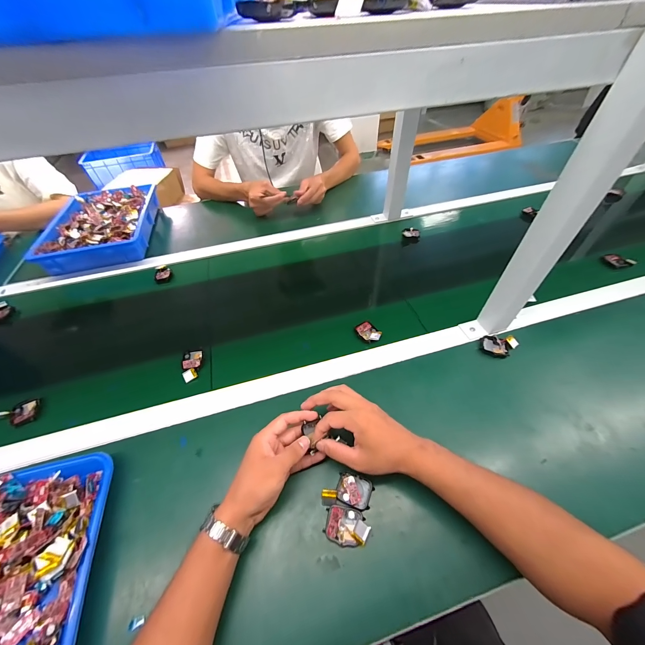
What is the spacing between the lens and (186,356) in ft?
1.675

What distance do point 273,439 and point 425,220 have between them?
74.1cm

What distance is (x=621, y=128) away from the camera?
27.8 centimetres

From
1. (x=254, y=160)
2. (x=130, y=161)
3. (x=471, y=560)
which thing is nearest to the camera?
(x=471, y=560)

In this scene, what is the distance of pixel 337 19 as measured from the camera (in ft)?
0.734

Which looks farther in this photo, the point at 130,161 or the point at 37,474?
the point at 130,161

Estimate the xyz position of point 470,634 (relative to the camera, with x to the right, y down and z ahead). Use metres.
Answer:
(0.226, 0.475, 0.426)

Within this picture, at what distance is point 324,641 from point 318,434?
196mm

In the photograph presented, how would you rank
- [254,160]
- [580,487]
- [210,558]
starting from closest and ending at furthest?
[210,558]
[580,487]
[254,160]

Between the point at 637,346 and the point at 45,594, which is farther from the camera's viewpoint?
the point at 637,346

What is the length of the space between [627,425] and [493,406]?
177 millimetres

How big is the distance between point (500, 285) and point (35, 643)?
0.728 m

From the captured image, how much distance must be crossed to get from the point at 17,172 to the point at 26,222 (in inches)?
5.61

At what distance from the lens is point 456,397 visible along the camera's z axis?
445mm

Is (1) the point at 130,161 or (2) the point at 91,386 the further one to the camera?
(1) the point at 130,161

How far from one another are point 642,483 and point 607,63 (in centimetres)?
48.6

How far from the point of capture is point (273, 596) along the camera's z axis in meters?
0.306

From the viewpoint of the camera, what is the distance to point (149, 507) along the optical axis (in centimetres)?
35.7

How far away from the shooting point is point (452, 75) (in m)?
0.237

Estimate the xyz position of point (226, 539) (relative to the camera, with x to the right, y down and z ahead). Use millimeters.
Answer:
(-101, 229, 294)

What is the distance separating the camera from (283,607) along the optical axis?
0.986ft

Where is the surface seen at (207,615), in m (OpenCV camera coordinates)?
(-0.110, 0.280, 0.267)

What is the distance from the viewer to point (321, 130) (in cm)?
92.9
